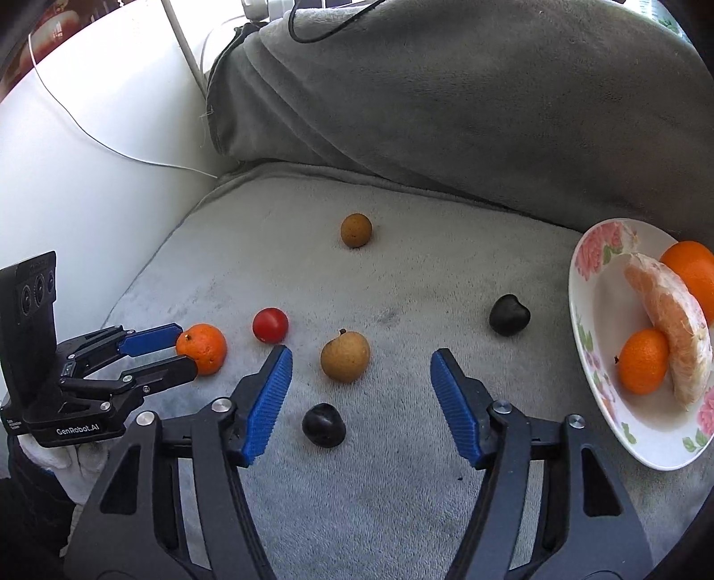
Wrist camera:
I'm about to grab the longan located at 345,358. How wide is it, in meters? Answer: 0.030 m
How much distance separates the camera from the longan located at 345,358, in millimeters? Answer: 141 mm
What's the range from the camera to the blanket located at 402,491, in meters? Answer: 0.107 m
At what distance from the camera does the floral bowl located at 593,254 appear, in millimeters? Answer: 130 mm
